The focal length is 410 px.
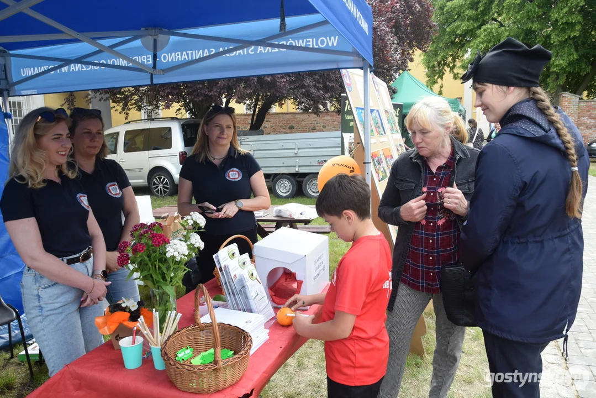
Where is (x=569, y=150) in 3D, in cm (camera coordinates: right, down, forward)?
(96, -17, 145)

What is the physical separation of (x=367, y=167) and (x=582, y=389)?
2035 millimetres

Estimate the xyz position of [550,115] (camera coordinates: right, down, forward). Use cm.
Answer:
(92, -30, 149)

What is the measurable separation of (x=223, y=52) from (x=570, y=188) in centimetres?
253

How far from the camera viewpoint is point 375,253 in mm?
1512

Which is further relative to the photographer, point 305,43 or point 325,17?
point 305,43

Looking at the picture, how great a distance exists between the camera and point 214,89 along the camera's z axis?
32.4 ft

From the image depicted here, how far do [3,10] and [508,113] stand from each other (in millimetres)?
2275

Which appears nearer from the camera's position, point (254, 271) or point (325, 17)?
point (325, 17)

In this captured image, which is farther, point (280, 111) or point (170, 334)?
point (280, 111)

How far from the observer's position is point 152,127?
10133mm

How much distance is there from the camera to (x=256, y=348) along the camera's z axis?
1583mm

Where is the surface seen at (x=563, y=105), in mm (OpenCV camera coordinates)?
(11231, -3958, 17406)

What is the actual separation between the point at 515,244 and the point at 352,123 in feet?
23.8

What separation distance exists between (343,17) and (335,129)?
15771 mm

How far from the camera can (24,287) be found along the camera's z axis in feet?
6.21

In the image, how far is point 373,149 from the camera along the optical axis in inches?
128

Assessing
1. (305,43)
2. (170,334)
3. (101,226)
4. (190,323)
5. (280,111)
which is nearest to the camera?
(170,334)

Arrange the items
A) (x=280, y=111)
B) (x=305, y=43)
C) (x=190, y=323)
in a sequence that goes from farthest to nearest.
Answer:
(x=280, y=111) > (x=305, y=43) > (x=190, y=323)

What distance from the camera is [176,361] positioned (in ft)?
4.17

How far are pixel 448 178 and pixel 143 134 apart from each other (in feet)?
31.1

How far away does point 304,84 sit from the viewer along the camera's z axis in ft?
34.7

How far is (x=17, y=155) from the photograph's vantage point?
1.86m
